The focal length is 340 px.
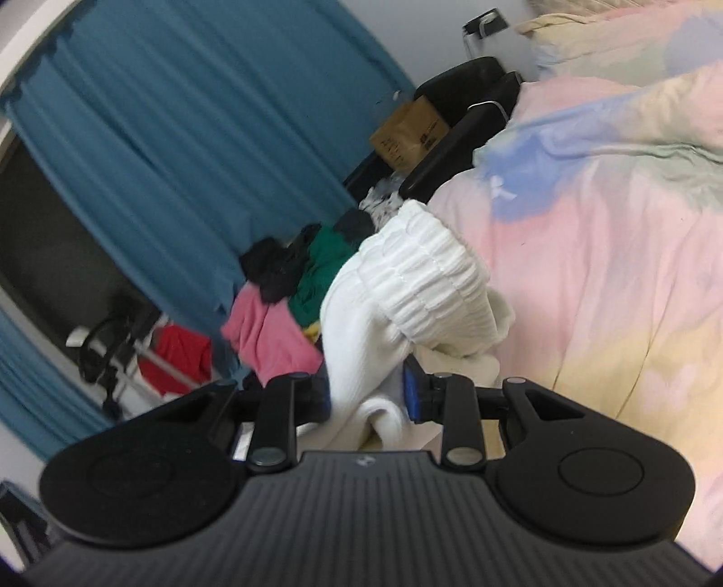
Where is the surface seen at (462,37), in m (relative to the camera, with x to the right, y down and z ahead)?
(0.369, -0.959, 1.006)

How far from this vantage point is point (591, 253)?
351 millimetres

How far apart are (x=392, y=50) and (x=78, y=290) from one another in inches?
81.28

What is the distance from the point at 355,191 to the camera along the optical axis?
149.2 centimetres

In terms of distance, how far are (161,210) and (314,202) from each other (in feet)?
2.326

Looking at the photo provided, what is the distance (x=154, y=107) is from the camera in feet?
3.706

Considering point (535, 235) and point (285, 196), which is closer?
point (535, 235)

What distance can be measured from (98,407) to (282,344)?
1348 mm

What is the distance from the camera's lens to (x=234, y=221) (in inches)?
55.64

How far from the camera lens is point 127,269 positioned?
1232 mm

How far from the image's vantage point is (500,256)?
0.452 metres

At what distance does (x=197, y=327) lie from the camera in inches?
54.26

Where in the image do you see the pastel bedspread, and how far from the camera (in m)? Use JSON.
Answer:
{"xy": [609, 271], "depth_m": 0.318}

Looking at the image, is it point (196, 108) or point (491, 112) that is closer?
point (491, 112)

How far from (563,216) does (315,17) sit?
1526mm

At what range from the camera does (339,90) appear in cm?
138.0

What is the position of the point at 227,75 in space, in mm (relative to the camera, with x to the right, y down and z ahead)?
(-619, -933, 1190)

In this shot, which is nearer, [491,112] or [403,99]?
[491,112]
